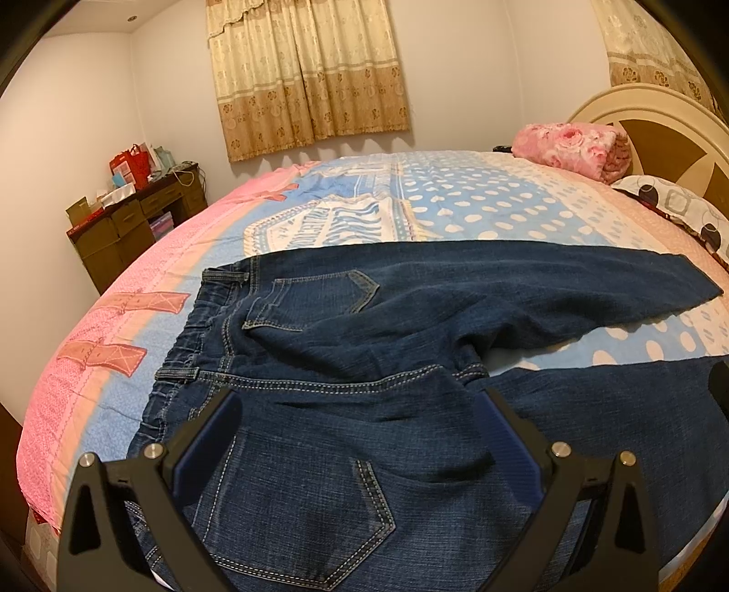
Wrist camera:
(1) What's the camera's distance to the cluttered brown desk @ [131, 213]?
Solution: Approx. 127.5 cm.
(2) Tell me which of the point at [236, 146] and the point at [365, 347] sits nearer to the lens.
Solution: The point at [365, 347].
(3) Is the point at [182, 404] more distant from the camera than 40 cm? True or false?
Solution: False.
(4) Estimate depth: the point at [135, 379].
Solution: Approx. 24.6 cm.
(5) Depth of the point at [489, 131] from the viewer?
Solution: Approx. 168.0 cm.
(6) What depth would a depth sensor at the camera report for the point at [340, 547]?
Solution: Approx. 12.3 cm.
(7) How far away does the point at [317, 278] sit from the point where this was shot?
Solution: Approx. 34.6 cm.
